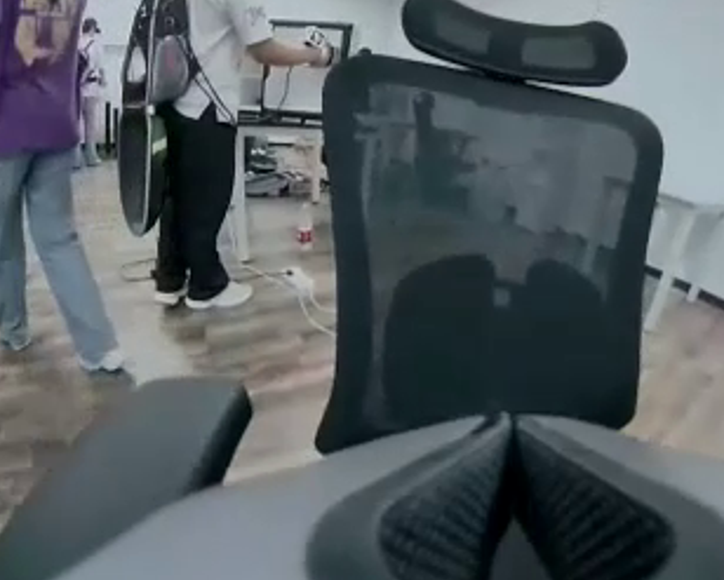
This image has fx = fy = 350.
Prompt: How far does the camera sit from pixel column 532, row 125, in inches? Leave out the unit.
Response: 17

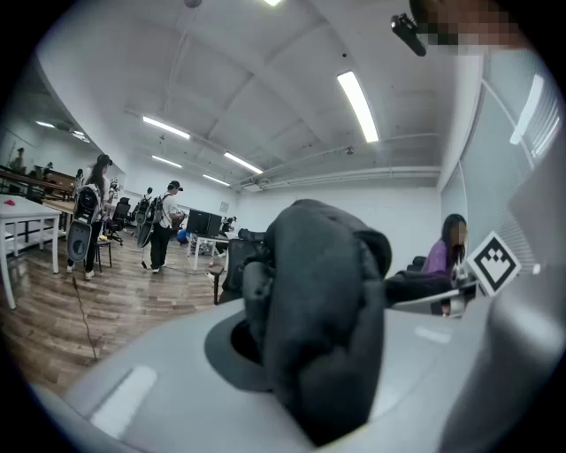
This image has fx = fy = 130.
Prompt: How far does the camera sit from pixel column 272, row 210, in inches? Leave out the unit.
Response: 200

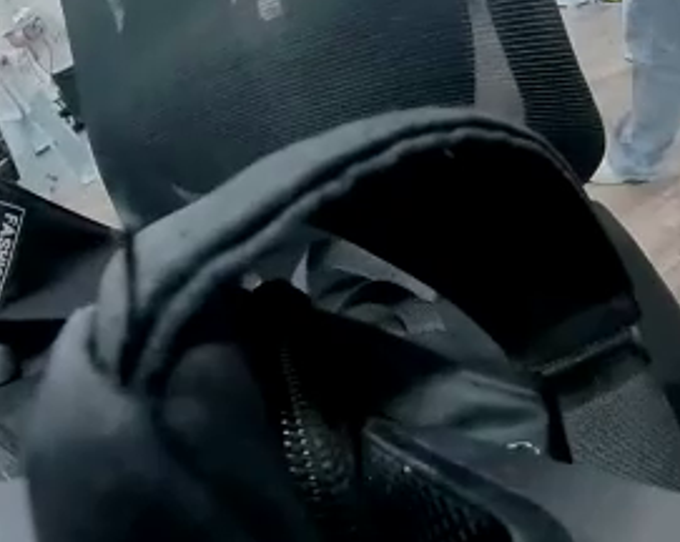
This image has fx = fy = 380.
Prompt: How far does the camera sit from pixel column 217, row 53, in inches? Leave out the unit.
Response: 11

